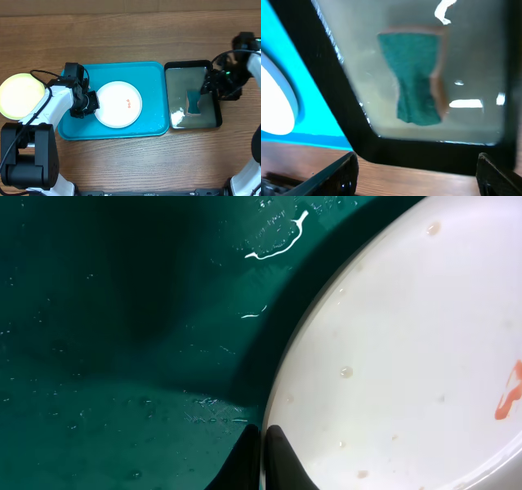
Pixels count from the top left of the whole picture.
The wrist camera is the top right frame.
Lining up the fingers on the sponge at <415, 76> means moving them 1 millimeter left and 15 millimeters up.
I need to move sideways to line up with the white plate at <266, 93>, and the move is 243 millimeters left.
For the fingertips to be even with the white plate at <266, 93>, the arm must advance 186 millimeters.
